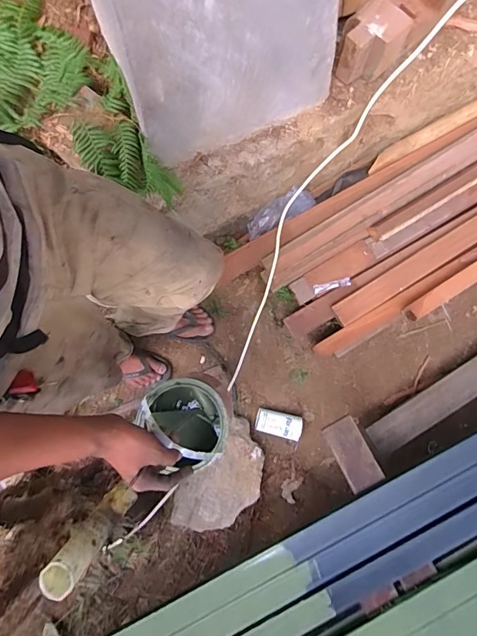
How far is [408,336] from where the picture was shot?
1.299 m

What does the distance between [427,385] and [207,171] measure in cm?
93.9

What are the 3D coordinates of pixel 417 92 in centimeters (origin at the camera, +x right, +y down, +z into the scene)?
(47.8, -60.5, 96.8)

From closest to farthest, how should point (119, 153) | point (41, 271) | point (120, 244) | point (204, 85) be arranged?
point (41, 271)
point (120, 244)
point (204, 85)
point (119, 153)

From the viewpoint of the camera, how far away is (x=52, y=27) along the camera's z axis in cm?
92.5

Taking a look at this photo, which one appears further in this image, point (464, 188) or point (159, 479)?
point (464, 188)

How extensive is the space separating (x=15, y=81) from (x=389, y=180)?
1047mm

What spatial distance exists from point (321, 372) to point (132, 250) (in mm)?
872

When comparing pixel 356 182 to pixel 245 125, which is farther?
pixel 356 182

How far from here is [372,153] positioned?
1.228 meters

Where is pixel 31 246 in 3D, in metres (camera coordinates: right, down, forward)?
(-0.262, -0.097, 0.504)

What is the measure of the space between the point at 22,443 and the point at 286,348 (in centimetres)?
92.3

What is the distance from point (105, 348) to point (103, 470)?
399mm

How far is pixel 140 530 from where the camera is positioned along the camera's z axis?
1.241 metres

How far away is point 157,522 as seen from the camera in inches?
49.30

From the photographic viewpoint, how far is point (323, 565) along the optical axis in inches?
39.89

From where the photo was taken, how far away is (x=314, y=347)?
1139mm

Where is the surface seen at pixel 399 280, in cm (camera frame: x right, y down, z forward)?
(47.2, -11.9, 113.9)

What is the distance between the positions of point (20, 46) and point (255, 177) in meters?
0.683

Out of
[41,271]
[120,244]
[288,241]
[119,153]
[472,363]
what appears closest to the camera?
[41,271]

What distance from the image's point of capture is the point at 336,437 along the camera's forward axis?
105.2 cm

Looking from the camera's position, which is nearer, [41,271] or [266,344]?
[41,271]

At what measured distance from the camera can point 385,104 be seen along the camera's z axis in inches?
37.22
